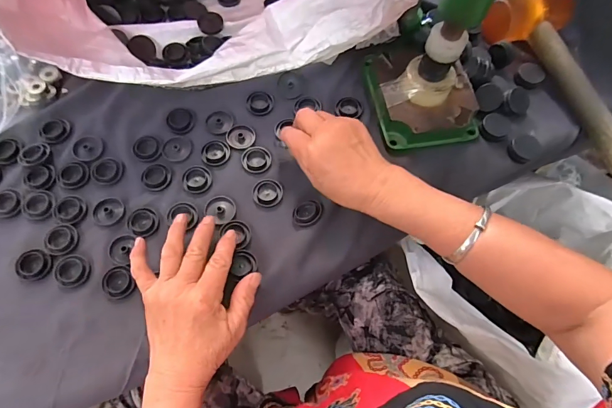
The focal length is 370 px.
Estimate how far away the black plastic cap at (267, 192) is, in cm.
41.3
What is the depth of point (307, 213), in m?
0.399
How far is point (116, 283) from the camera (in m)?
0.369
